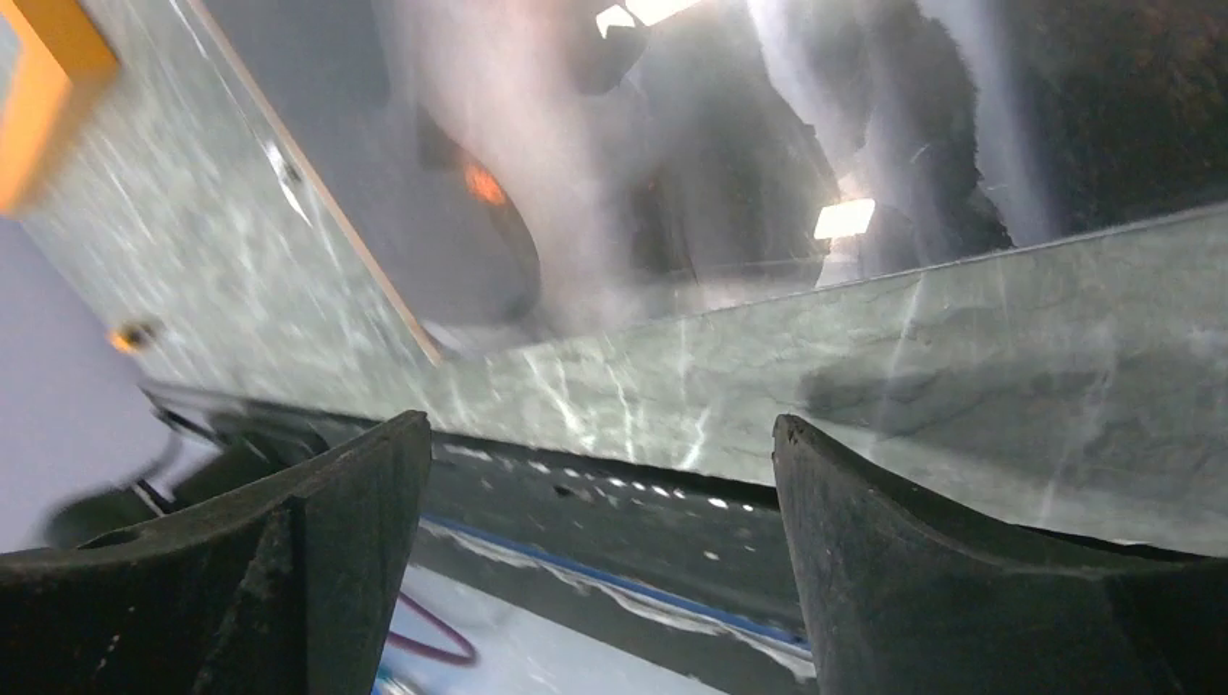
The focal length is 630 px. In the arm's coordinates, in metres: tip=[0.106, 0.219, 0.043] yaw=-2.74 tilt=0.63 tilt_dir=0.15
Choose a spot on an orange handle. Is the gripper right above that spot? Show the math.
Orange handle: pixel (65, 61)
Spot straight below the gripper: (673, 349)
Error right in the picture: about -0.269 m
Error up in the picture: about 0.034 m
Picture right, in the arm's axes = (cos(yaw), sin(yaw)) = (cos(-2.74), sin(-2.74)) = (-0.920, -0.391)
Picture up, in the arm's axes = (-sin(yaw), cos(yaw)) = (0.391, -0.920)
Move = error right * picture right + error up * picture up = -0.269 * (-0.920, -0.391) + 0.034 * (0.391, -0.920) = (0.261, 0.074) m
Target = tip + move = (0.106, 0.219) + (0.261, 0.074) = (0.367, 0.293) m
Length of the move = sqrt(0.261^2 + 0.074^2) = 0.271 m
Lined up (within 0.02 m)? 0.271 >= 0.02, so no
